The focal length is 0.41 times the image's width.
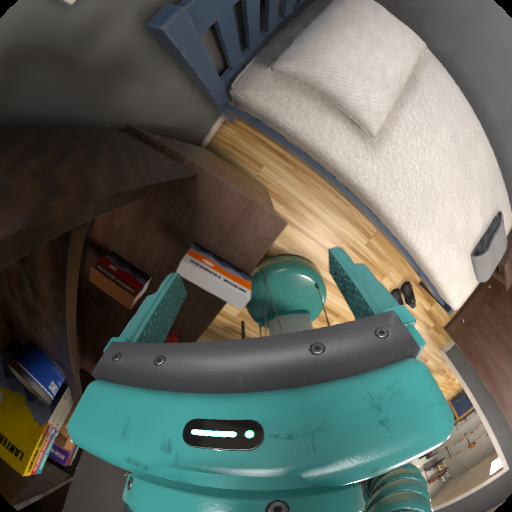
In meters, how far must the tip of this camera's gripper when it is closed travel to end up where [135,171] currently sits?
0.205

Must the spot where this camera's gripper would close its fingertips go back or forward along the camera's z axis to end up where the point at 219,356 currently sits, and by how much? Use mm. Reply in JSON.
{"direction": "back", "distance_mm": 94}

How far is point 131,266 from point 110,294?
3.91 inches

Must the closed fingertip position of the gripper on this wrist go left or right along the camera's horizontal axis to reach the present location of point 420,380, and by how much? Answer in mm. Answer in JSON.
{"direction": "right", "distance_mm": 42}

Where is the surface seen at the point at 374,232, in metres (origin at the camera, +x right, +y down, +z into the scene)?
(0.816, -0.162, 1.288)

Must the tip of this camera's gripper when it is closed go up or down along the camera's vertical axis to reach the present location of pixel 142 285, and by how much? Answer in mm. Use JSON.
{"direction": "down", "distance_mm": 63}

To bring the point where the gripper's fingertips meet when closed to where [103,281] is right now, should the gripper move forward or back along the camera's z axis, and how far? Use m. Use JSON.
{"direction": "forward", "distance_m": 0.266}

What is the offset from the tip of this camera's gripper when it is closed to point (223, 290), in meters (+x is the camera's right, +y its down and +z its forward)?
(-0.064, 0.057, 0.265)

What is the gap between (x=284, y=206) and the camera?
123.6 centimetres

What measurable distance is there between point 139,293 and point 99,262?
13.4 cm

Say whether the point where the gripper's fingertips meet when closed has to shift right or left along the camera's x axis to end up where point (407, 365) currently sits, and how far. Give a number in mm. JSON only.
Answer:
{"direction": "right", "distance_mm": 41}

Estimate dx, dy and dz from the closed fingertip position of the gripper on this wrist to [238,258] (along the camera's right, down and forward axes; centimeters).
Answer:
(-4.0, -0.6, 34.6)

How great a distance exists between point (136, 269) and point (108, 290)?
10.1 centimetres

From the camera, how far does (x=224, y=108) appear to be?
0.739 metres

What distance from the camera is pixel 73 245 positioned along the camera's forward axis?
12.5cm

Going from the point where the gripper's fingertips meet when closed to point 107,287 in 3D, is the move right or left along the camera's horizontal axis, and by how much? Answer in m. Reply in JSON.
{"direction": "left", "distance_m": 0.363}

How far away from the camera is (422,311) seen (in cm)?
160.0

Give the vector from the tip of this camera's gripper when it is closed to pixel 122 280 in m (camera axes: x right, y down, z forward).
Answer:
(-0.326, 0.048, 0.292)

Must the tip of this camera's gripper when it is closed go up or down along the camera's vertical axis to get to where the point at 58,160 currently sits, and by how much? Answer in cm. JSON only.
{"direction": "up", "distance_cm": 10.6}

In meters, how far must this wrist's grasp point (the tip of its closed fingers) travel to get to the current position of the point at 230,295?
0.283
